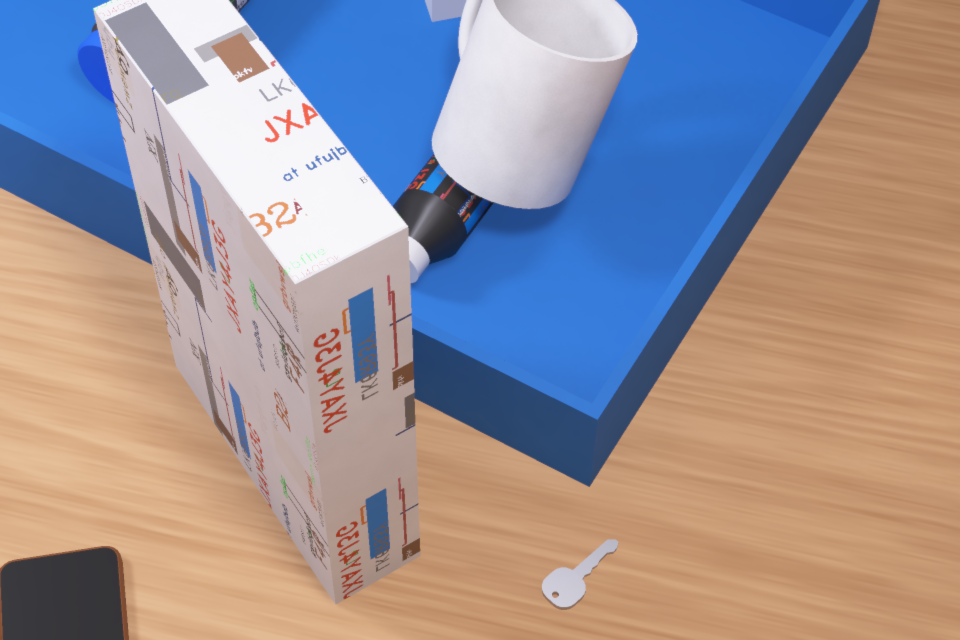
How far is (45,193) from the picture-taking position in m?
1.16

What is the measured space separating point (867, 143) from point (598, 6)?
0.751ft

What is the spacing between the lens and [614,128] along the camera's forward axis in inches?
47.80

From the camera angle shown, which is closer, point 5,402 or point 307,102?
point 307,102

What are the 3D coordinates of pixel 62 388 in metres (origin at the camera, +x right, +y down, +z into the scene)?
(-0.249, 0.041, 1.099)

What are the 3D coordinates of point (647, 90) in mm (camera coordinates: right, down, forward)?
(112, -154, 1233)

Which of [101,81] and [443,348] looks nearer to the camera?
[443,348]

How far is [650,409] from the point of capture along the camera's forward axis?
109.5cm

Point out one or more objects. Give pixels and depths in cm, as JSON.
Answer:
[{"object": "key", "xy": [573, 579], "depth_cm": 102.7}]

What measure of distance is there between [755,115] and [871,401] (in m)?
0.23

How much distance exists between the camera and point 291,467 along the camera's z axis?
950 mm

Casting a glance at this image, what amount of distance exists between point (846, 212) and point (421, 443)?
32.0cm

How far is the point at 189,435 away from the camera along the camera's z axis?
108.2cm

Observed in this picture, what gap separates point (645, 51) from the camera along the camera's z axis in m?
1.25

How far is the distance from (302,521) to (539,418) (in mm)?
146

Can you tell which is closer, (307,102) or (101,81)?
(307,102)

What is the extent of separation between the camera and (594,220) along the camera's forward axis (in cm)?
117.1

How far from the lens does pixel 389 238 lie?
0.78 meters
